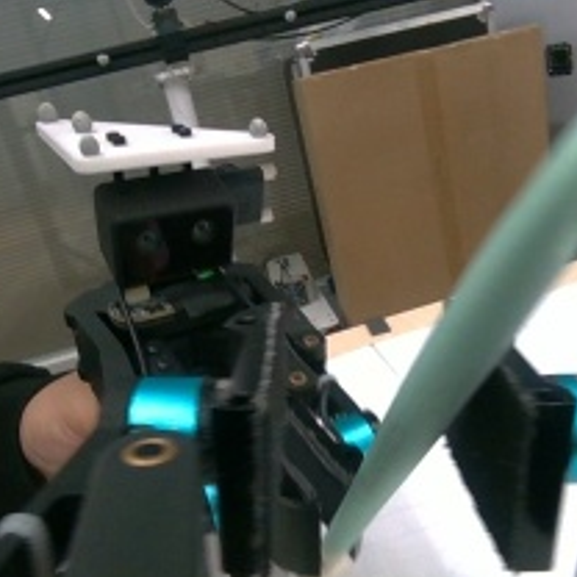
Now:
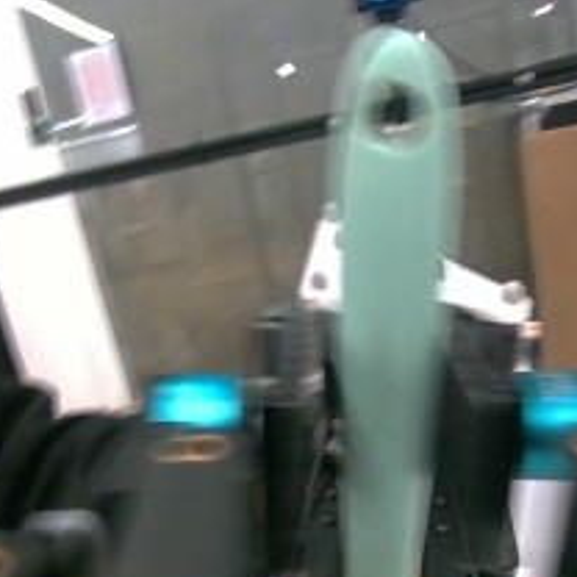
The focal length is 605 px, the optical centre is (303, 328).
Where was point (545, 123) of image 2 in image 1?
[313, 66]
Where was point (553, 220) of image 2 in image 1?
[331, 160]
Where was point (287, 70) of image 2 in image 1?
[41, 11]
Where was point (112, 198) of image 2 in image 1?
out of view
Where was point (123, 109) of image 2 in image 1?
out of view
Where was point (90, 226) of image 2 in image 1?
out of view
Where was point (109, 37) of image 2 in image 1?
out of view
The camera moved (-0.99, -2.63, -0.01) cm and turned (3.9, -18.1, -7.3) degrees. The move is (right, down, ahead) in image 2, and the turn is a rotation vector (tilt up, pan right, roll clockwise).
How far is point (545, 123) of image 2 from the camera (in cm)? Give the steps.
Same point in image 1: (313, 66)
Lens distortion: small
Corrected for the turn = (313, 66) rotated by (-3.9, 18.1, 7.3) degrees = (541, 114)
Shift in y = 114 − 123 = -9 px, too small to triangulate
Depth by eye ≈ 184.9 cm
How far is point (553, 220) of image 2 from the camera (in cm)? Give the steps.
Same point in image 1: (331, 160)
Lens distortion: small
Corrected for the turn = (331, 160) rotated by (-3.9, 18.1, 7.3) degrees = (550, 211)
Shift in y = 211 − 220 = -9 px, too small to triangulate
Depth by eye ≈ 169.4 cm
